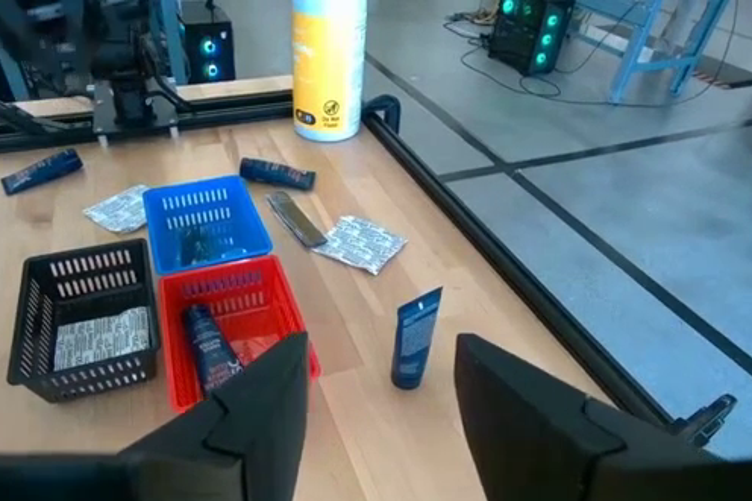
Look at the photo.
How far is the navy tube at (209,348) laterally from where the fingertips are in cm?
left 12.6
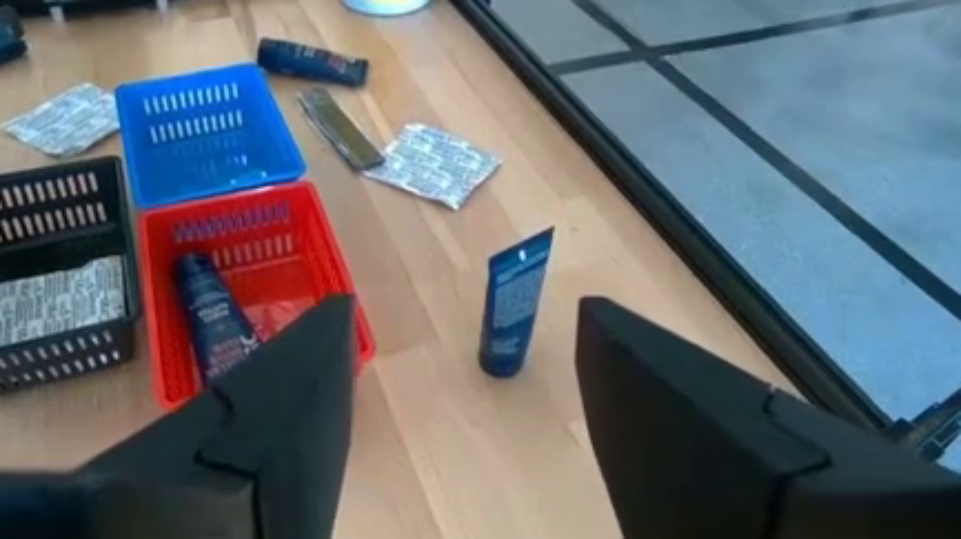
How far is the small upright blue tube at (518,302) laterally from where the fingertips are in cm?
right 5.2
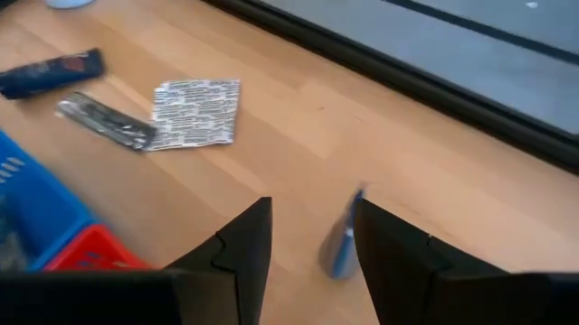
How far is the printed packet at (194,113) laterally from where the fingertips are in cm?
left 10.5
